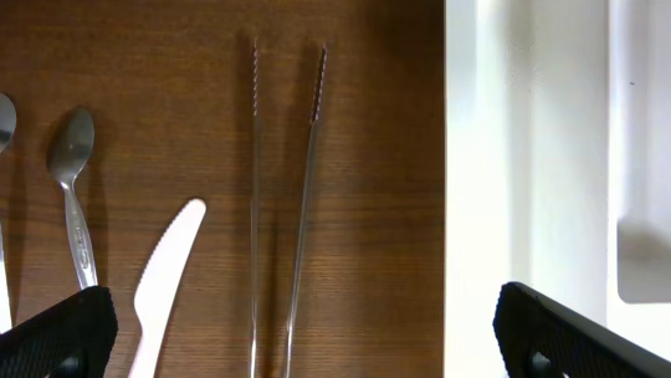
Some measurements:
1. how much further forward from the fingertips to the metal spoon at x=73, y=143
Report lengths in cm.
14.4
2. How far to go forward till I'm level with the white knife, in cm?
11.1
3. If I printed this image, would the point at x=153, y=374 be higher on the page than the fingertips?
no
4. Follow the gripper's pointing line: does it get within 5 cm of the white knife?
no
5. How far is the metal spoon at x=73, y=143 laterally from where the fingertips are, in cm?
left: 13.6
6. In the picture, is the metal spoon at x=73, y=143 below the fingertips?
no
